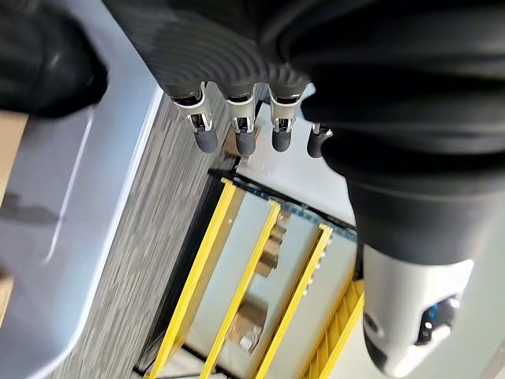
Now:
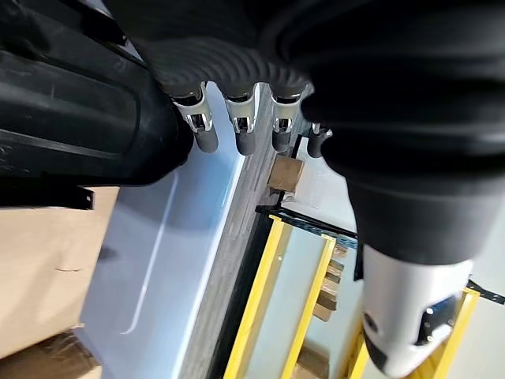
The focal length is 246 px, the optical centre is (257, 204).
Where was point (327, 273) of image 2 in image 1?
[271, 236]
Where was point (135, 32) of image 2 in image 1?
on the gripper
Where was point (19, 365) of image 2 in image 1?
out of view
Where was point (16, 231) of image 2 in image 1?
out of view
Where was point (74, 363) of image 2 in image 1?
out of view
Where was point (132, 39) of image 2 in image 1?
on the gripper
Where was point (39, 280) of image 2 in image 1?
out of view
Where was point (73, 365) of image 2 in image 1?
out of view
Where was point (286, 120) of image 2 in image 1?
on the gripper
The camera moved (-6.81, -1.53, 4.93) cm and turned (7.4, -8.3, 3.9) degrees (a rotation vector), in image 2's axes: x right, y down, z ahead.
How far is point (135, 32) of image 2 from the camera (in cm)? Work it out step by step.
Match in image 1: it moves with the camera, so can't triangulate
Depth by eye: about 6.9 cm
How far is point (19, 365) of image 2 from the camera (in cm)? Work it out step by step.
Match in image 1: out of view, so can't triangulate
Depth by eye: about 22.8 cm
